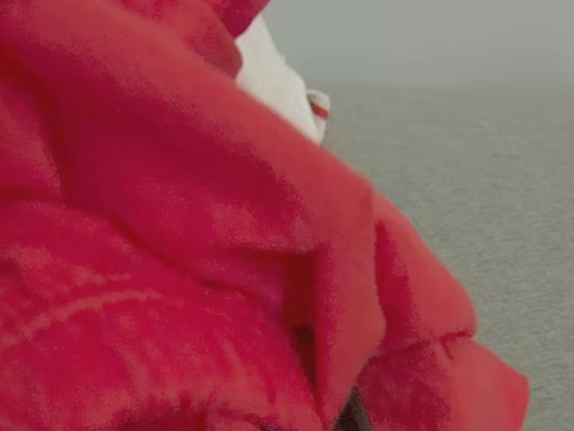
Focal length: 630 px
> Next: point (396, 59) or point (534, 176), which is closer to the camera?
point (534, 176)
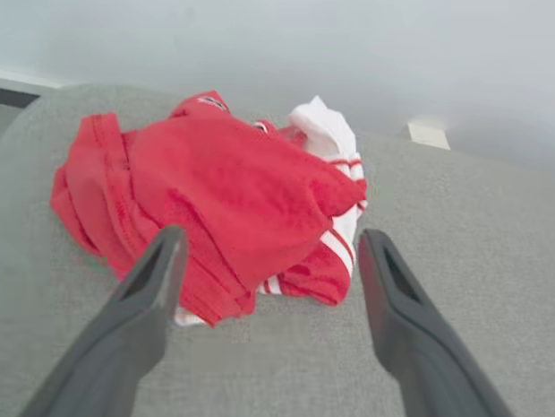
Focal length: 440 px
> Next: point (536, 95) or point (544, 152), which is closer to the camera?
point (536, 95)
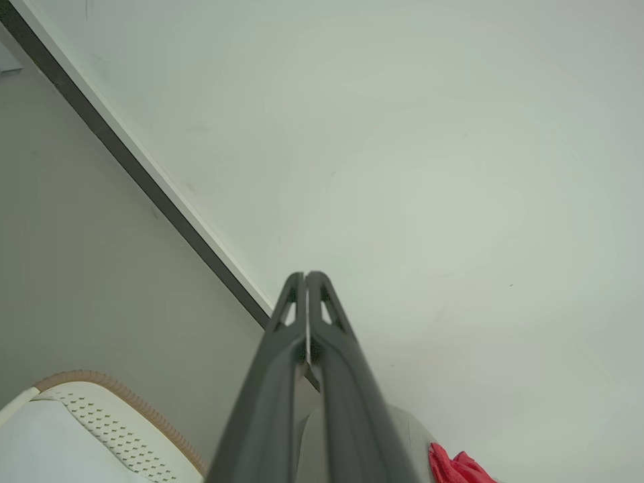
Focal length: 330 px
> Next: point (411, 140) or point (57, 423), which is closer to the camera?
point (57, 423)
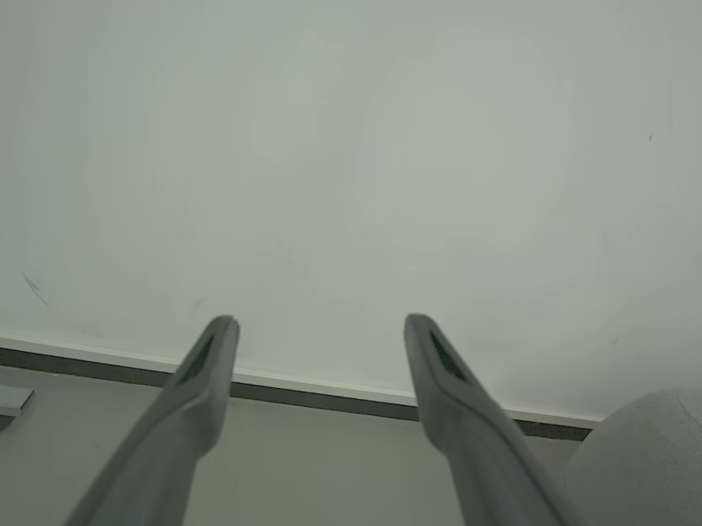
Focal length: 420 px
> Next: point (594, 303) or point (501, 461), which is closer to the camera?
point (501, 461)
